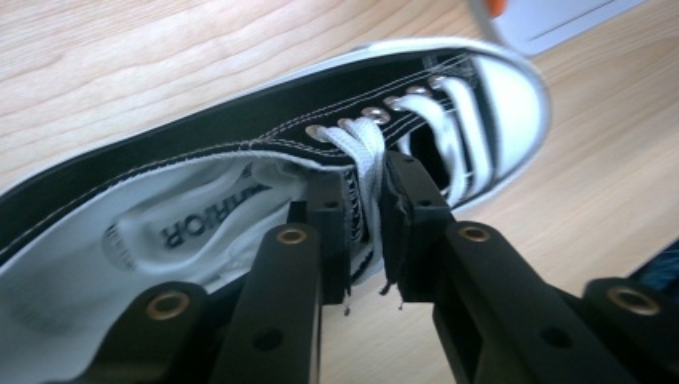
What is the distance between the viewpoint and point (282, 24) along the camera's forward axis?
19.2 cm

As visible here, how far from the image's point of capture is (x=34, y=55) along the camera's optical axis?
16.5 cm

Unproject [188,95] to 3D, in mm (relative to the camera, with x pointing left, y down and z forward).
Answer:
(78, -50, 179)

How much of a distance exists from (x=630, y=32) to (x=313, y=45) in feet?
0.749

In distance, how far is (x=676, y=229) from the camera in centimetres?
24.5

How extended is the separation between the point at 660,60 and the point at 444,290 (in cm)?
29.2

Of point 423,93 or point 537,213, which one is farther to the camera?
point 537,213

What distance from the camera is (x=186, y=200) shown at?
0.145 metres

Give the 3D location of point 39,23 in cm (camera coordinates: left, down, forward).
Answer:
(14.4, -8.1, 16.6)

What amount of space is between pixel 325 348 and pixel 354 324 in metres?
0.020

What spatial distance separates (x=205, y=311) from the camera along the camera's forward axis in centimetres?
6.1

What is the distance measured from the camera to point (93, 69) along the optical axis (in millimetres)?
170

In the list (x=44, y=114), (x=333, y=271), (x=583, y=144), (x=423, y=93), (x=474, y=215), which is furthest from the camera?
(x=583, y=144)

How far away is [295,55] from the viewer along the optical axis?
19.2 cm

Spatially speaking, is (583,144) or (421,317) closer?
(421,317)

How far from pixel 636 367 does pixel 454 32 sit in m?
0.207

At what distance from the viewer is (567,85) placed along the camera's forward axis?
231mm
